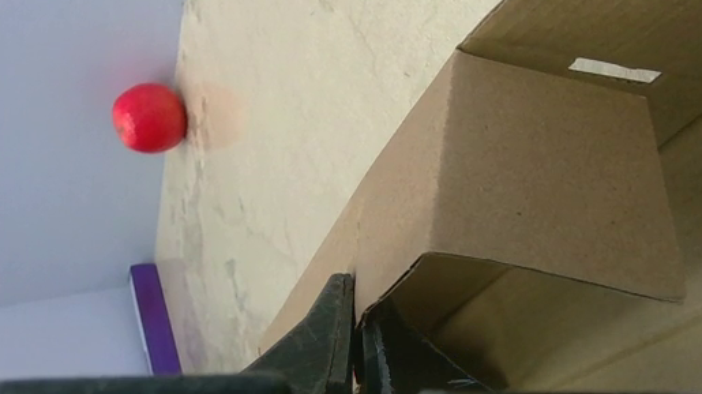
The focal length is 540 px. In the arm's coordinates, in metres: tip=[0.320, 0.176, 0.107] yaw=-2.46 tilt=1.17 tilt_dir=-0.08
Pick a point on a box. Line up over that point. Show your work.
Box: at (573, 213)
Going straight down, the gripper lands at: (577, 249)
Gap right in the image ≈ 0.062 m
Gap up in the image ≈ 0.030 m
Image right, in the arm's axes = (cos(yaw), sin(yaw)) = (cos(-2.46), sin(-2.46)) = (-0.777, -0.630)
Image up, in the arm's axes = (-sin(yaw), cos(yaw)) = (0.630, -0.777)
Move = gap right × image right + gap up × image up = 0.062 × (-0.777, -0.630) + 0.030 × (0.630, -0.777) = (-0.029, -0.062) m
Target = tip + move = (0.320, 0.176) + (-0.029, -0.062) = (0.291, 0.114) m
Distance to move = √((-0.029)² + (-0.062)²) = 0.068 m
Lined up to begin with (within 0.02 m)? 0.068 ≥ 0.02, so no
